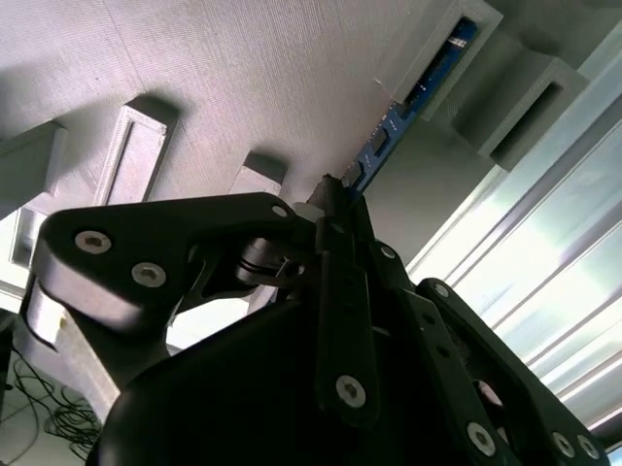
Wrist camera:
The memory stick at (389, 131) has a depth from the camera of 13.7cm.
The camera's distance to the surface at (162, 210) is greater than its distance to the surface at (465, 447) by 3.0cm.
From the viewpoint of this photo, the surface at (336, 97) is 14.5cm away.
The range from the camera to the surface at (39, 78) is 14.4cm.
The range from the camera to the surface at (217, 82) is 14.3cm.
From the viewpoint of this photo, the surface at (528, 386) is 9.3cm away.
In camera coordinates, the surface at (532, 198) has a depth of 17.1cm.
